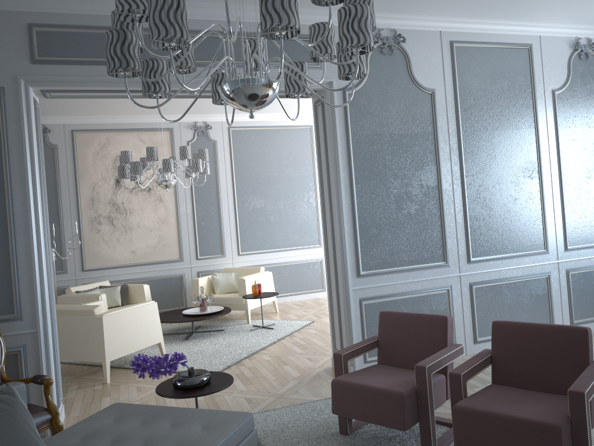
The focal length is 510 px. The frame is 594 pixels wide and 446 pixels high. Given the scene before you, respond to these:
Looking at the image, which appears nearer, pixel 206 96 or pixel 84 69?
pixel 84 69

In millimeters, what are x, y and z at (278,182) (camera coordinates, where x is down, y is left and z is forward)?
(-468, 276, 7539)

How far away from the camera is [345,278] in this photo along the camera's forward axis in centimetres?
390

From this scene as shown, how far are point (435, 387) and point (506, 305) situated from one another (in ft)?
6.43

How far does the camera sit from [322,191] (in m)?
4.10

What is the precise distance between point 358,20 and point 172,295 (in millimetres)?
5911

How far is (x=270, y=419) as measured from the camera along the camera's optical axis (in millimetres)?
3163

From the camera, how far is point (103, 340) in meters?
4.25

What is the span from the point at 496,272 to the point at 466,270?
30 centimetres

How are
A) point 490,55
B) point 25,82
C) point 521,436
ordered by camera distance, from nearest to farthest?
point 521,436, point 25,82, point 490,55

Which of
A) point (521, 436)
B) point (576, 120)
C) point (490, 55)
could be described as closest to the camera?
point (521, 436)

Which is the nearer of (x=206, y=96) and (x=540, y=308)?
(x=206, y=96)

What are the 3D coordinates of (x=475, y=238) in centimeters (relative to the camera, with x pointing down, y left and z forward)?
(21, -148, 427)

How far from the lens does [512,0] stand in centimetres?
390

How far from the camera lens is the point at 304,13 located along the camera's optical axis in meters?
3.80

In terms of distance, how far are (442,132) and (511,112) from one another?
0.73m

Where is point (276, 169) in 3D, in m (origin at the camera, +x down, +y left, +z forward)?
(-0.65, 0.29, 7.54)

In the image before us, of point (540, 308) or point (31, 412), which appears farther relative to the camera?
point (540, 308)

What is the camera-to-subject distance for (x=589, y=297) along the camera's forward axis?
464 cm

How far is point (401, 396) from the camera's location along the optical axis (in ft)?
8.11

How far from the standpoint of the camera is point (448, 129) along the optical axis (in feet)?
13.8

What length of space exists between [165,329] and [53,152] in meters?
2.69

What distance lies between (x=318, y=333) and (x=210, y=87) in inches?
114
